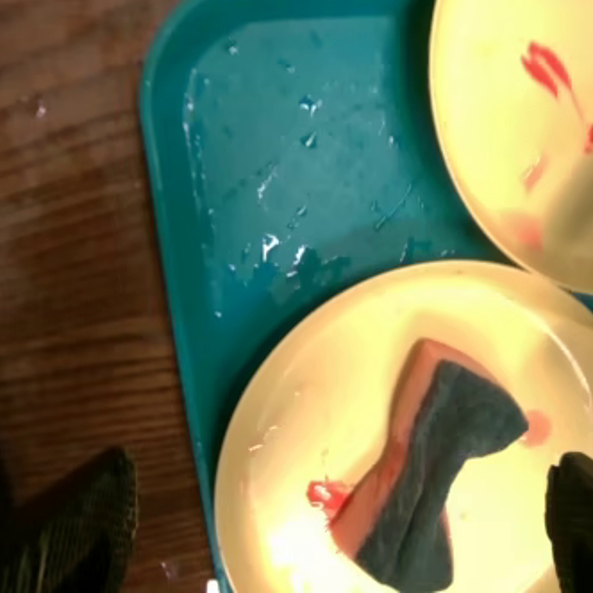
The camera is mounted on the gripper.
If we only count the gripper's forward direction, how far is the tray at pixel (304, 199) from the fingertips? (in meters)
0.151 meters

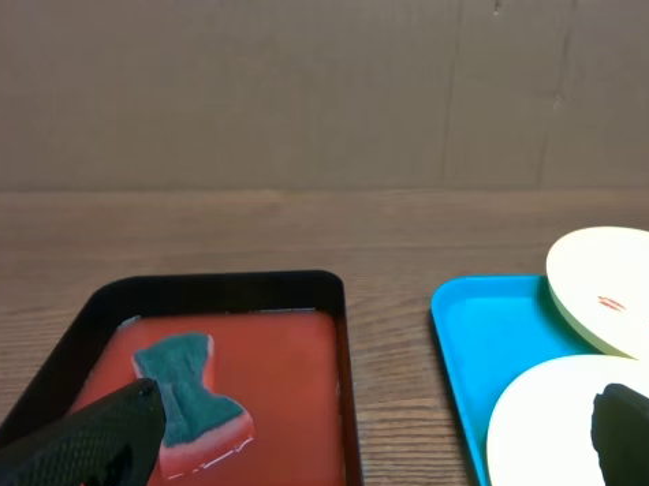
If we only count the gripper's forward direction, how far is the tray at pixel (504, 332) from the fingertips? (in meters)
0.227 meters

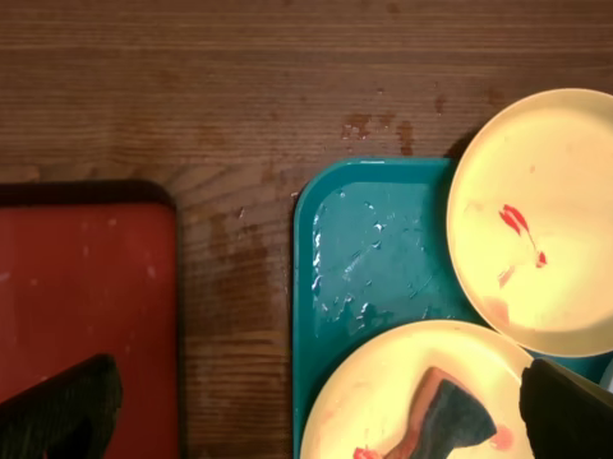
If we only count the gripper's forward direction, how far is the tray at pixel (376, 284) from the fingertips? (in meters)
0.180 meters

